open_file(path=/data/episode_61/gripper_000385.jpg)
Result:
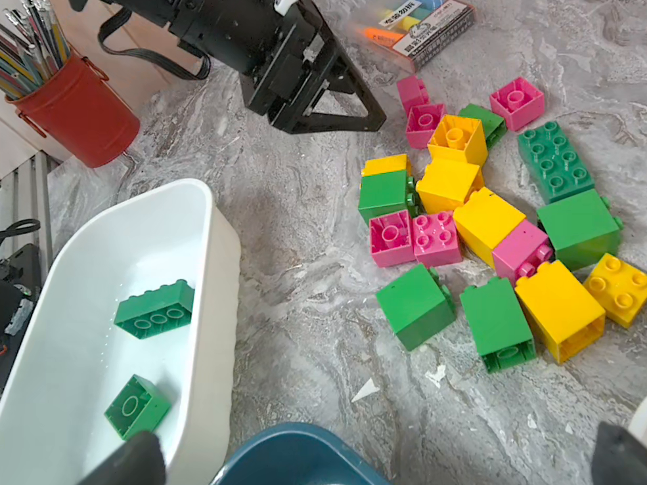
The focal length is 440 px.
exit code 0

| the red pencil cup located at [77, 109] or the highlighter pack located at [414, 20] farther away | The red pencil cup. |
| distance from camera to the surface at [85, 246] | 17.0 in. |
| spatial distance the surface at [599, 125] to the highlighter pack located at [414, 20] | 9.4 in. |
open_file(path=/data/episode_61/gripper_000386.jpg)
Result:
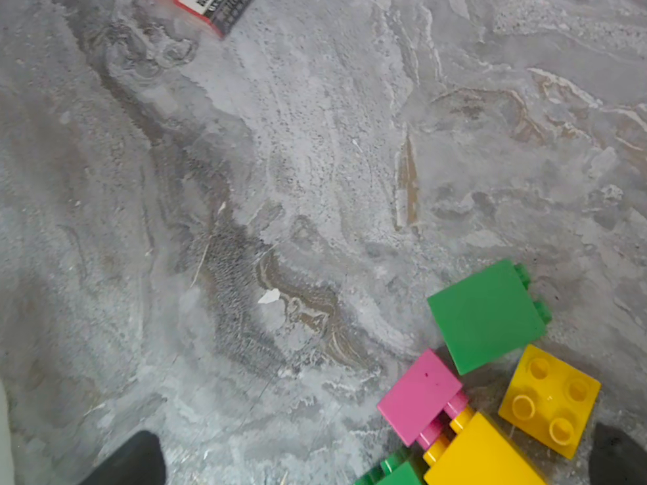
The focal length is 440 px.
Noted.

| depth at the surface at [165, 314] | 10.6 in. |
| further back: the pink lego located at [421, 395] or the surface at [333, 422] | The surface at [333, 422]. |
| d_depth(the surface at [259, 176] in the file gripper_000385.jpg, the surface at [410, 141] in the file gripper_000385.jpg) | 3.4 in. |
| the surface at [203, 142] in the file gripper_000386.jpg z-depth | 11.4 in. |
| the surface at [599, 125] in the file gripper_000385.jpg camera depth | 12.6 in. |
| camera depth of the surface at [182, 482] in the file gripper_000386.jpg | 9.6 in. |
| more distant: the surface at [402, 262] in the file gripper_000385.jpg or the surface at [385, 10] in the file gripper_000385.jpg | The surface at [385, 10] in the file gripper_000385.jpg. |
